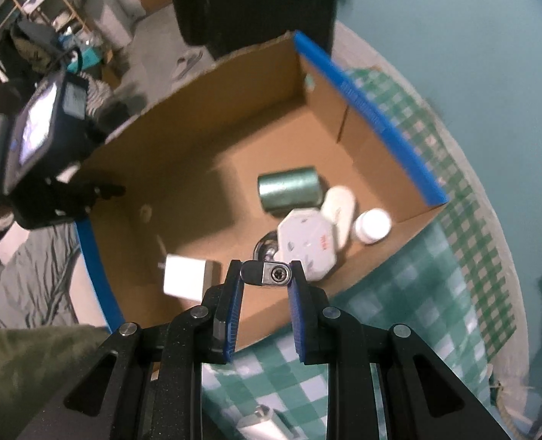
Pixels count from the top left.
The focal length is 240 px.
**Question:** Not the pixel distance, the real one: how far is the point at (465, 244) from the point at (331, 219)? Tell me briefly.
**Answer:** Looks like 60.5 centimetres.

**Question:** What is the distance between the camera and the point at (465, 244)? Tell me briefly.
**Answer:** 52.5 centimetres or so.

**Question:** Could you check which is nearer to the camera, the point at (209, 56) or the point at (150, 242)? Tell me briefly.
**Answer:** The point at (150, 242) is closest.

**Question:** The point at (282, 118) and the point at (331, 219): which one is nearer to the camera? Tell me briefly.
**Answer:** Looks like the point at (331, 219).

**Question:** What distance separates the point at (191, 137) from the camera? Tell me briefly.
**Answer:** Somewhere near 26.2 centimetres.

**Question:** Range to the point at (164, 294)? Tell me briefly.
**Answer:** About 26.5 centimetres.

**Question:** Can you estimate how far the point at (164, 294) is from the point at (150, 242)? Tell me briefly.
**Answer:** Close to 7.0 centimetres.

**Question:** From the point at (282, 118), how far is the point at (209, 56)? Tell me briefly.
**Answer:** I get 133.2 centimetres.

